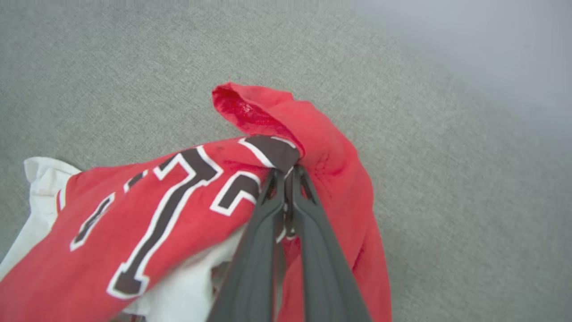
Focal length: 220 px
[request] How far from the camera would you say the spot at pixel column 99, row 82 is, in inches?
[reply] 7.4 inches
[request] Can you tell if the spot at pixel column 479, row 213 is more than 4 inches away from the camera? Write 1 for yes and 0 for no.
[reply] 1
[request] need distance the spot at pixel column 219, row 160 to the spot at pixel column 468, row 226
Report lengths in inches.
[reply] 8.2 inches
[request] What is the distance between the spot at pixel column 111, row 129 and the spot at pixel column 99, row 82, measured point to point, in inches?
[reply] 1.9 inches
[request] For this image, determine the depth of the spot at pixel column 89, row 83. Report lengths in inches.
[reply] 7.4 inches
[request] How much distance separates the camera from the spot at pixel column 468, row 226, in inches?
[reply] 7.0 inches
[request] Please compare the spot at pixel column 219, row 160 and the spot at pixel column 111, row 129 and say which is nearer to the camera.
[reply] the spot at pixel column 219, row 160
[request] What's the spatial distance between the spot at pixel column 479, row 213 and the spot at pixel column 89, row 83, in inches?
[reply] 14.2 inches
